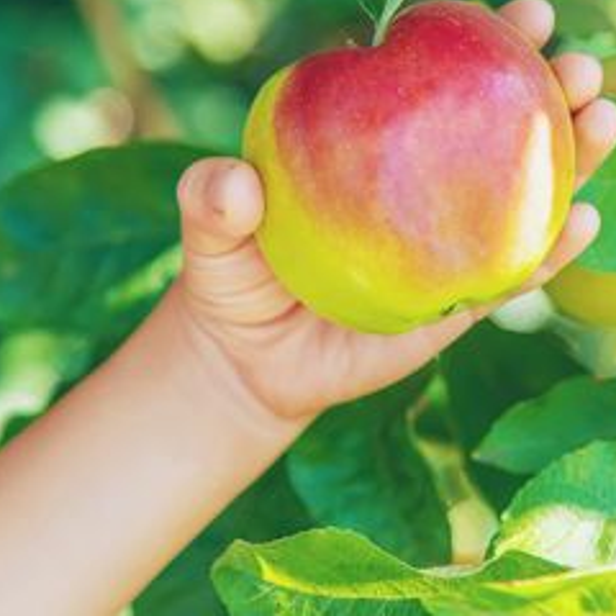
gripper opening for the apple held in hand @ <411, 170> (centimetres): 7.2
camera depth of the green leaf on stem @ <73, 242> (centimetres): 71.5
